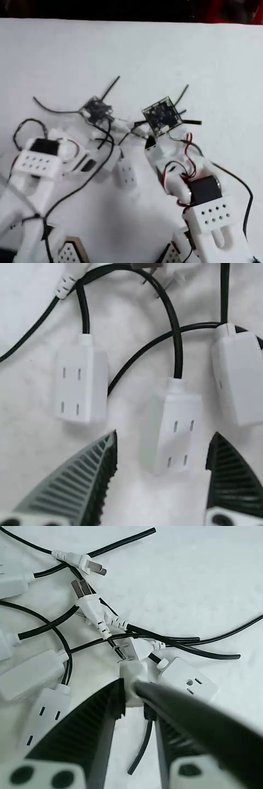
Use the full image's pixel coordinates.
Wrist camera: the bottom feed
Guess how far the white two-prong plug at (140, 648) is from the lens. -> 22.6cm
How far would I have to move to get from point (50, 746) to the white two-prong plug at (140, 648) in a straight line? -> 14.8cm
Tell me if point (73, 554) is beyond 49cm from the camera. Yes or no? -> No
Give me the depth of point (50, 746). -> 8.7cm
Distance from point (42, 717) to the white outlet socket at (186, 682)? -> 12.0cm
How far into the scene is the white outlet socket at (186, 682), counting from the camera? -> 21.5cm
